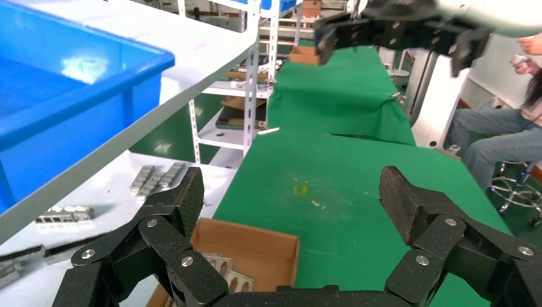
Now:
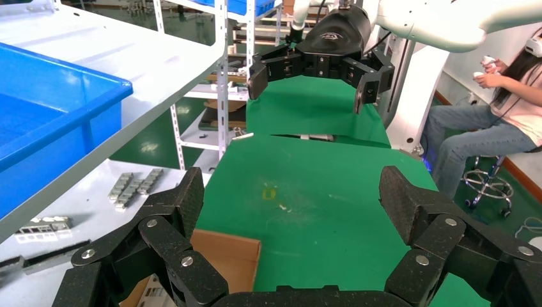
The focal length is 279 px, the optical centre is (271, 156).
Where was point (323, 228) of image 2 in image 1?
[360, 227]
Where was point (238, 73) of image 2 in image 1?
[258, 71]
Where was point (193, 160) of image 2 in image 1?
[209, 158]
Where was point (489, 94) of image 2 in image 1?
[519, 97]
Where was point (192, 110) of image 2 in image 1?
[206, 110]
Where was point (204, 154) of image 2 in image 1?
[220, 152]
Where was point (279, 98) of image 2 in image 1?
[302, 95]
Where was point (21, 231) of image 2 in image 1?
[42, 219]
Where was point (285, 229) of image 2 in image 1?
[320, 226]
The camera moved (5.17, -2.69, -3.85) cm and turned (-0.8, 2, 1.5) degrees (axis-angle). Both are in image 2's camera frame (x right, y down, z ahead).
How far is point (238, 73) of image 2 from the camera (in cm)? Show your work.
Match in image 1: (258, 71)
Lens distortion: small
Corrected for the turn = (258, 71) rotated by (0.8, -2, -1.5) degrees = (246, 67)
Shift in x = 246 - 238 = 8 px, too small to triangulate
Depth ≈ 155.8 cm
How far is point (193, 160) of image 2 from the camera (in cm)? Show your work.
Match in image 1: (209, 158)
Lens distortion: small
Corrected for the turn = (209, 158) rotated by (0.8, -2, -1.5) degrees = (199, 156)
Shift in x = 199 - 193 = 6 px, too small to triangulate
Depth ≈ 211.4 cm
